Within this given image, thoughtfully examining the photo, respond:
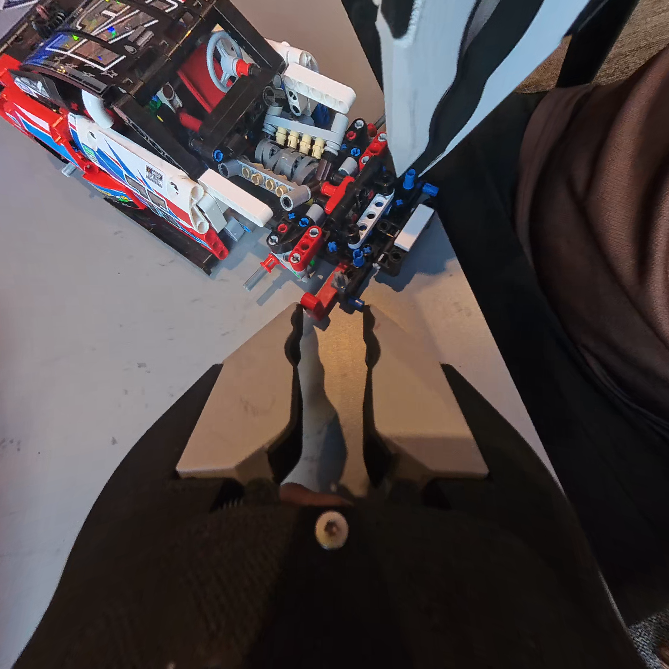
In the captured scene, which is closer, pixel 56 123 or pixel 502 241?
pixel 56 123

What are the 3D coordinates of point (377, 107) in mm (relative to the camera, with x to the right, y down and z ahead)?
(29, -151, 187)

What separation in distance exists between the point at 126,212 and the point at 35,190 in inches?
3.96

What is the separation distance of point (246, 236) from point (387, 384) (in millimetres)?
139

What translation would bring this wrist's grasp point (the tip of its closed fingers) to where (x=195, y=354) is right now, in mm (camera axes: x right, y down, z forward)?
(-79, 27, 9)

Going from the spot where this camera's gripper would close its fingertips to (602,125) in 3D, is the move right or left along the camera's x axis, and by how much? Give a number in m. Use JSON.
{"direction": "right", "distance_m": 0.179}

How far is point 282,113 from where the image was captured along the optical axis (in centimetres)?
15.4

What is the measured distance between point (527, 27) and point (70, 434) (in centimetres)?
26.8

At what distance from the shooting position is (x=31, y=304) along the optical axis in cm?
18.4

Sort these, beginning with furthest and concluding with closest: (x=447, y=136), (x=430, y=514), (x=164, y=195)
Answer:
1. (x=164, y=195)
2. (x=447, y=136)
3. (x=430, y=514)

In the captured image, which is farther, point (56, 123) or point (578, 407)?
point (578, 407)

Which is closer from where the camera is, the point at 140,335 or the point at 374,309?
the point at 374,309

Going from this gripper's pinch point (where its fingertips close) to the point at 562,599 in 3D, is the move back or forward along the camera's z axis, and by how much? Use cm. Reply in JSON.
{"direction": "back", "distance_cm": 10.9}

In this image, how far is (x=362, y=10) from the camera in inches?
9.46

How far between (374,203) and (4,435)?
0.25m

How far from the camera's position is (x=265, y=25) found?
0.22 meters

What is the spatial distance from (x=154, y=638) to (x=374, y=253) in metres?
0.14

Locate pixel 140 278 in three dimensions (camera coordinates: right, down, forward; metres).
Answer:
(-0.124, -0.036, 0.179)

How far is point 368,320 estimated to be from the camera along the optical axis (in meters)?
0.12

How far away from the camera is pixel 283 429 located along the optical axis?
2.83 inches

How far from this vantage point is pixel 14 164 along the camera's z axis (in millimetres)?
218

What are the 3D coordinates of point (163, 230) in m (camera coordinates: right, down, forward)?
(-0.105, -0.064, 0.172)

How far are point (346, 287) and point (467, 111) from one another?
0.08 meters

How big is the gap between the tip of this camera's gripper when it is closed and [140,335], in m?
0.12

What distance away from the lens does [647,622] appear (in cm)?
60.9

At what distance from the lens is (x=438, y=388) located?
0.08 m

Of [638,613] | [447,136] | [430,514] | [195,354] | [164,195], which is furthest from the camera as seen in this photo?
[638,613]
